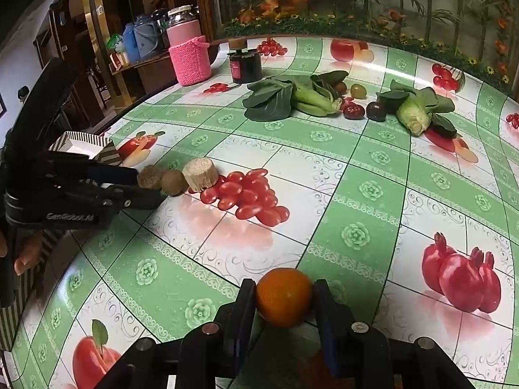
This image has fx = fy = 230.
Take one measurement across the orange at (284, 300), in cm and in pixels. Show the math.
True size ≈ 3.1 cm
Endpoints: (284, 267), (284, 327)
Apparent size = 327 - 267 = 60 px
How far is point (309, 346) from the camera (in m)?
0.116
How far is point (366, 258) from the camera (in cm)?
14.6
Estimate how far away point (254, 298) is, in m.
0.108
